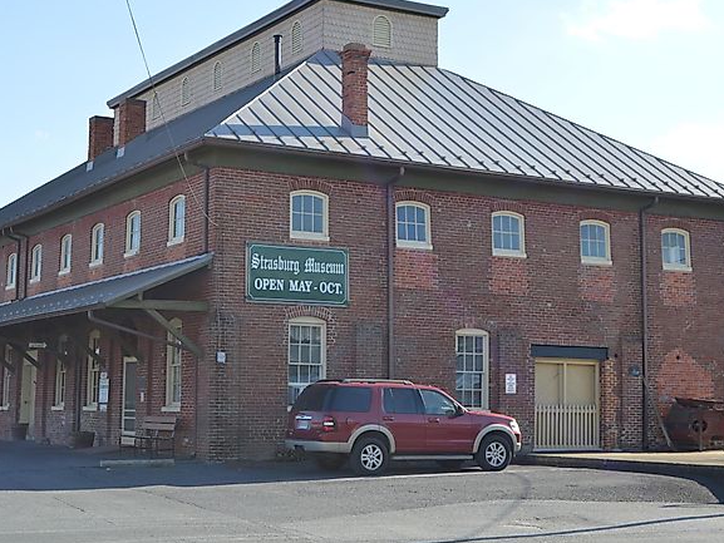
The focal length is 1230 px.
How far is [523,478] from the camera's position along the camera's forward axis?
21212 mm

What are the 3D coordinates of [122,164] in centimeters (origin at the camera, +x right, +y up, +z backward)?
(-627, 279, -3201)

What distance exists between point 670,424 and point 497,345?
4853mm

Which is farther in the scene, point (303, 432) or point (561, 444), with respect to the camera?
point (561, 444)

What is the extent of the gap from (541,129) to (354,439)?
41.4ft

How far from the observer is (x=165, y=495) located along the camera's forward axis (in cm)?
1804

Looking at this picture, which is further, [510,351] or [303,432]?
[510,351]

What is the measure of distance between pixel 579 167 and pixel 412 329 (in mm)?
6239

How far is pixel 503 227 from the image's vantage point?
28178 millimetres

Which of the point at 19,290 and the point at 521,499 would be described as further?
the point at 19,290

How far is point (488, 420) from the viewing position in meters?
22.8

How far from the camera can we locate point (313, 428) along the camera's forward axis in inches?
849

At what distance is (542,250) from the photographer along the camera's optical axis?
28504 millimetres

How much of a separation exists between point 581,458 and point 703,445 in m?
5.47

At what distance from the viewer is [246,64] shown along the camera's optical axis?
34958 mm

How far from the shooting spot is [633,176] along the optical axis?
2995cm

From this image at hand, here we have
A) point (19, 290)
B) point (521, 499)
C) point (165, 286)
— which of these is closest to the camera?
point (521, 499)

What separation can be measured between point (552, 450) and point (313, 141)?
29.6 ft

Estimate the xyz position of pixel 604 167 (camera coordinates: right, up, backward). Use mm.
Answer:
(5812, 2503, -29937)

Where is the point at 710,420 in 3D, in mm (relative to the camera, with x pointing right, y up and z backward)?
(8032, -3442, -28857)

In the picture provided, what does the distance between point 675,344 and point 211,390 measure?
1217cm

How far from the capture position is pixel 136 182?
2837 cm

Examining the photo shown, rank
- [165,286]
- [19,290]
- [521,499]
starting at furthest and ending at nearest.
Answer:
[19,290], [165,286], [521,499]
